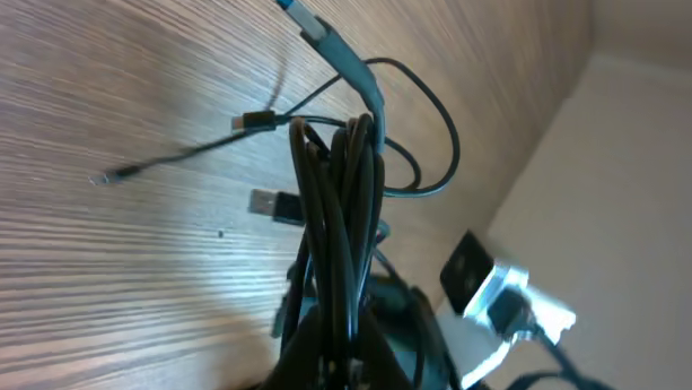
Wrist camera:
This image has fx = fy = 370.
Tell me how far it is between the spot at (250, 176) and the spot at (615, 126). Report lengths in metres. Roughly is fine.
approx. 0.81m
Compute the depth of the spot at (615, 126) in camera coordinates. Report lengths in metres. Roughly is fine.
approx. 0.77m
In terms of distance from the camera, does the spot at (620, 227) exceed the spot at (3, 58)? Answer yes or no.
yes
